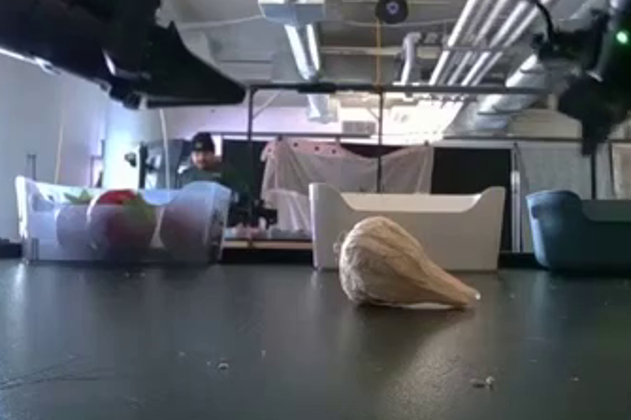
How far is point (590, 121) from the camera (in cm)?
52.5
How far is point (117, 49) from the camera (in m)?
0.380
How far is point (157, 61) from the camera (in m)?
0.437
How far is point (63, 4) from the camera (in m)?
0.433
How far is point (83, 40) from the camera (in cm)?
43.5
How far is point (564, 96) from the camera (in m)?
0.530
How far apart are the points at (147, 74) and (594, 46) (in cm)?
38.8
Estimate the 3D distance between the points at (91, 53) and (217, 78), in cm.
9.0
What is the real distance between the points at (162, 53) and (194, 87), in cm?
3.7
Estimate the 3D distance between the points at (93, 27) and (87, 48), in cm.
1.5
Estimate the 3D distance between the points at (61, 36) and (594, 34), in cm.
44.3
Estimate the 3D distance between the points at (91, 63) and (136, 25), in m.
0.080
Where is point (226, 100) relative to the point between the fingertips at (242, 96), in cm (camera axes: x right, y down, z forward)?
-1.0, 0.4, -0.9
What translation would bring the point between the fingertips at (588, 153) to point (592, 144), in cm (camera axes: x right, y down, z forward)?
-0.3, -0.9, -1.8
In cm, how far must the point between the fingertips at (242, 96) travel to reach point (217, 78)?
2.8
